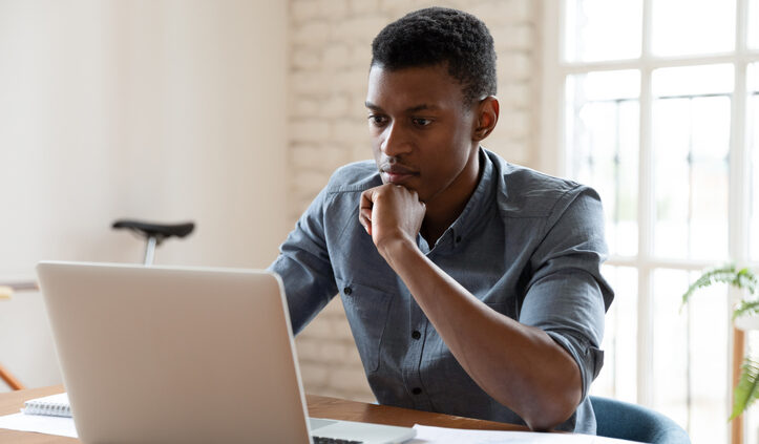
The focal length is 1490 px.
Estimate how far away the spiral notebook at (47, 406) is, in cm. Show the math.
Endpoints: (22, 410), (72, 413)
Real span ~ 5.9 cm
Span in pixels = sqrt((72 - 22)**2 + (413 - 410)**2) = 50 px
Distance = focal length * real span / span in pixels = 1490 * 5.9 / 50 = 175.8 cm
